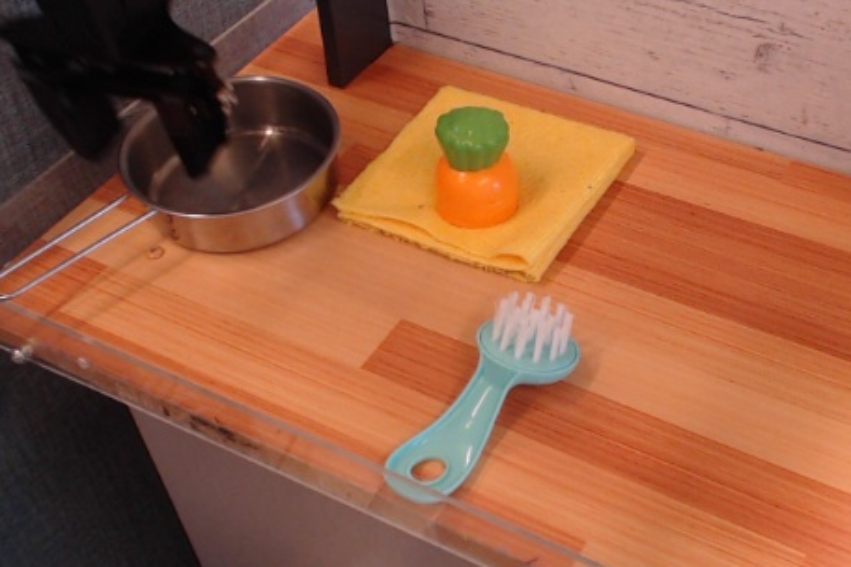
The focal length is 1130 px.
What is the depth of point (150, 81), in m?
0.483
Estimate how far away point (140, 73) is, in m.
0.486
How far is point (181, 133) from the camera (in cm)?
48.3
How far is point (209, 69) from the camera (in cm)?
46.9
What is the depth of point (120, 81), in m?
0.484
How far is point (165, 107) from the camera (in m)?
0.473
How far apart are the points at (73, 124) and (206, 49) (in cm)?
8.5
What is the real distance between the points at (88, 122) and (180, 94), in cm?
7.1
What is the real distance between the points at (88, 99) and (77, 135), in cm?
1.7
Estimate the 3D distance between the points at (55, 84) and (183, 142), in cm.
6.1
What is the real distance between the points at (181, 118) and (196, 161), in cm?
2.7
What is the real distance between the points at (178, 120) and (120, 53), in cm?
3.5
